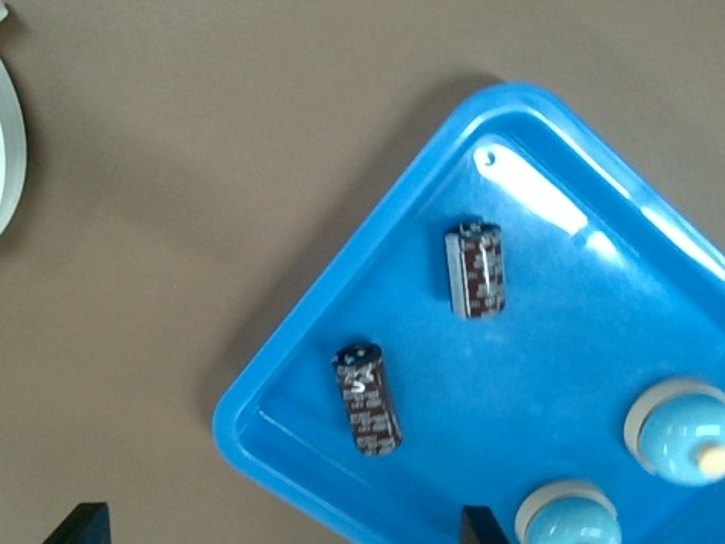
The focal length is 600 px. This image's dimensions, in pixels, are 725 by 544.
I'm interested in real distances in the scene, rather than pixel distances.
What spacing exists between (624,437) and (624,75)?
0.719 ft

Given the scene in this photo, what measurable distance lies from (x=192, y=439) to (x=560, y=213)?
0.847 ft

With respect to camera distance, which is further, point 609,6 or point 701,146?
point 701,146

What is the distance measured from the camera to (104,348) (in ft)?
1.122

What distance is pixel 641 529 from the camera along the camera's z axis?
408 mm

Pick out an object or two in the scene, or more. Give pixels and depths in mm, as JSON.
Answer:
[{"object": "white curved clip", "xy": [8, 169], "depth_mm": 288}]

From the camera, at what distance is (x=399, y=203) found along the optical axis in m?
0.301

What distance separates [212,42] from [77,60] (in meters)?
0.069

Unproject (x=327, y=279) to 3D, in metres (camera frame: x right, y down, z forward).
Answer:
(-0.019, 0.004, 0.309)

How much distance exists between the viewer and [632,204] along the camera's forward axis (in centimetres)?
31.0

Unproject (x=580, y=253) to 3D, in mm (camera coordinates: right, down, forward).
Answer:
(123, -10, 348)

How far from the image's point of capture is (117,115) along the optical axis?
30.7cm

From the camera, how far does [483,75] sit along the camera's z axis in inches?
12.50

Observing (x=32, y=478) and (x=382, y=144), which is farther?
(x=32, y=478)

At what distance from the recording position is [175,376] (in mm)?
351

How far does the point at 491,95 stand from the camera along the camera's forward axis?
290 millimetres

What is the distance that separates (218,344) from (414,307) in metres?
0.118
